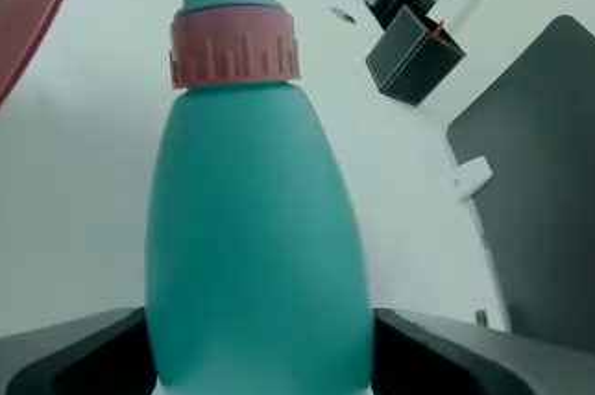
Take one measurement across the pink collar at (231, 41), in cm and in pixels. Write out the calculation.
Real size ≈ 2.1 cm
Edge pixels: (229, 5), (235, 85)
Size in pixels = √((235 - 229)² + (85 - 5)²) = 80 px
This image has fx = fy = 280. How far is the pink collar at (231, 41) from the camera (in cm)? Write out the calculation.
Depth = focal length · real size / size in pixels = 280 · 2.1 / 80 = 7.3 cm
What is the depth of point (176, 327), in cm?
7.4
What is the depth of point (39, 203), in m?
0.170
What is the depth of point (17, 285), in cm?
13.6
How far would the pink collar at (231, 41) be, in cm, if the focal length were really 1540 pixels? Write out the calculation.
Depth = focal length · real size / size in pixels = 1540 · 2.1 / 80 = 40.4 cm
